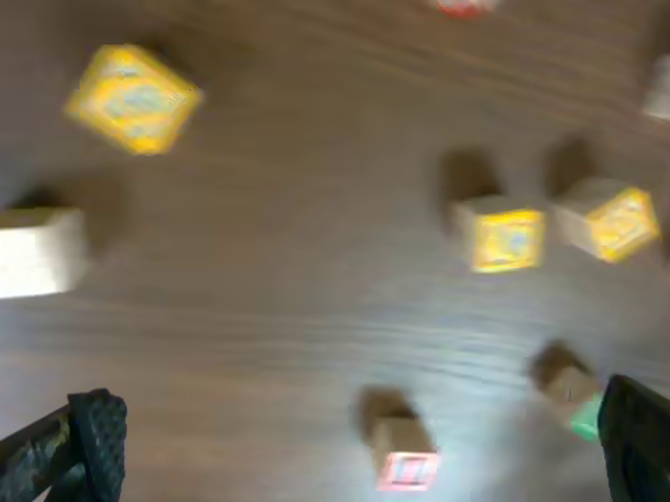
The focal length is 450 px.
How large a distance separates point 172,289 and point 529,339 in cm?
21.6

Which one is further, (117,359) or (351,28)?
(117,359)

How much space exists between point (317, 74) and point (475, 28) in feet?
0.255

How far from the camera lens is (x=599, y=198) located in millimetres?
237

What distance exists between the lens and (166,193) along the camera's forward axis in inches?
8.62

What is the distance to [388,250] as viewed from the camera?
0.247 metres

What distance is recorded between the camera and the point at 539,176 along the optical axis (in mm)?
243

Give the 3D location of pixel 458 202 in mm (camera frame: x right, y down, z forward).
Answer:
(67, -26, 243)

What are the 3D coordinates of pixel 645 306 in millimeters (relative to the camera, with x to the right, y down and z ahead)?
(204, 36, 288)

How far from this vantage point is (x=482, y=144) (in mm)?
232

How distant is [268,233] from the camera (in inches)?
9.20

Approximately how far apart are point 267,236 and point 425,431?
16.1 cm

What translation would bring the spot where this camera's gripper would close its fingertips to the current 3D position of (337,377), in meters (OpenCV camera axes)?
(0.000, 0.042, 0.178)

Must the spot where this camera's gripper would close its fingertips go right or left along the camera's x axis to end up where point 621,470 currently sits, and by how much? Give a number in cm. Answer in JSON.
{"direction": "right", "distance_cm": 5.0}

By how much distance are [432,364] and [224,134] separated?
180 millimetres

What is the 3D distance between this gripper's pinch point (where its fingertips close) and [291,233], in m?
0.149

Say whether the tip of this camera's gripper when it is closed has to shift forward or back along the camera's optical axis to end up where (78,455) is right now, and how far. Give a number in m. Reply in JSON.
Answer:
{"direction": "back", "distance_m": 0.019}

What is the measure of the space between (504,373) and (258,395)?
0.514ft

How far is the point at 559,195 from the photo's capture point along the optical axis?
25.0 centimetres

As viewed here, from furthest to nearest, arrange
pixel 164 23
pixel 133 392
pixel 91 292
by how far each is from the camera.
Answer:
1. pixel 133 392
2. pixel 91 292
3. pixel 164 23

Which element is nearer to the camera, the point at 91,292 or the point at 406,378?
the point at 91,292

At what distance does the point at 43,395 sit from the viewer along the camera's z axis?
0.817 feet

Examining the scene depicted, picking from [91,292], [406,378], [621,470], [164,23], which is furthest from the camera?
[406,378]

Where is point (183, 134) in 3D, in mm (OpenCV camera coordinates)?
(-69, -54, 210)

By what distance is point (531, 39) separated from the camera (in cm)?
21.6

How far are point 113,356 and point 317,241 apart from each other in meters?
0.126
